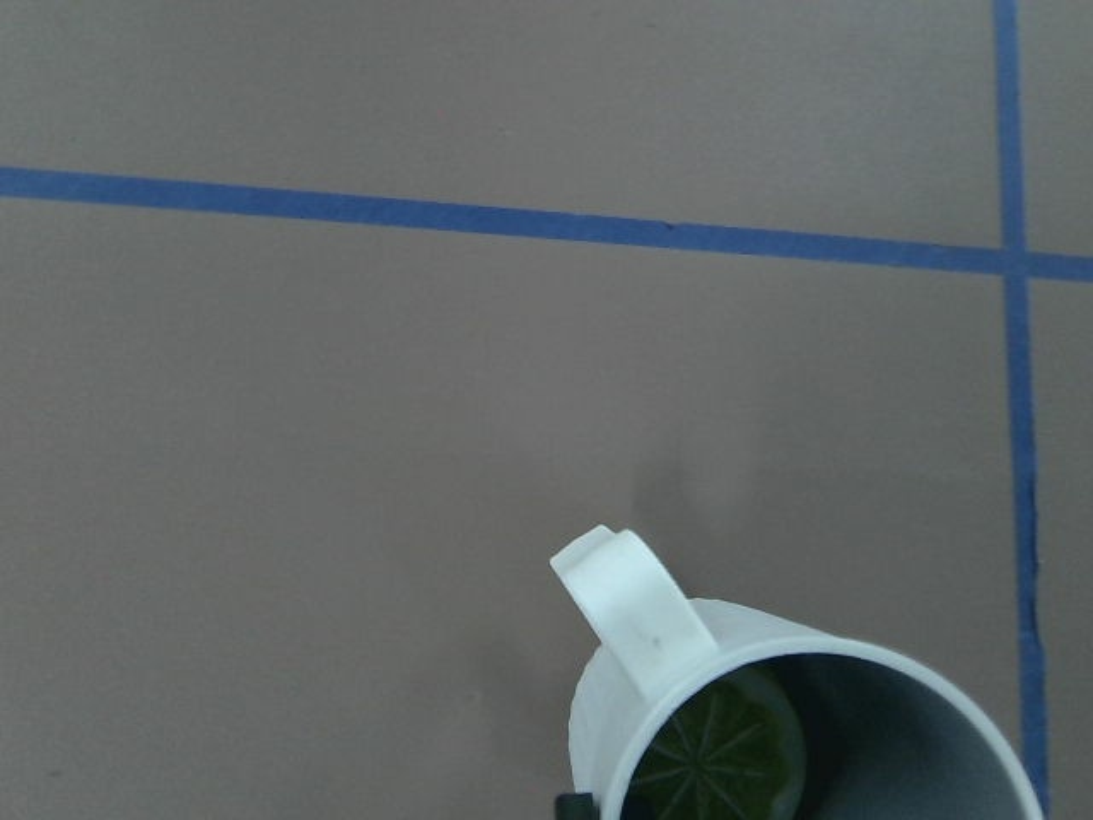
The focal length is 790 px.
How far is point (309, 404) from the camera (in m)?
0.261
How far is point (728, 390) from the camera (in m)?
0.280
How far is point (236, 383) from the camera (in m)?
0.259
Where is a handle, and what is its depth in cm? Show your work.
Position in the image: (624, 590)
Opposite edges: (596, 632), (670, 577)
Size in the image = √((670 − 596)² + (632 − 577)²) = 92 px
Real size ≈ 2.1 cm
Distance = focal length × real size / size in the image = 790 × 2.1 / 92 = 18.0 cm
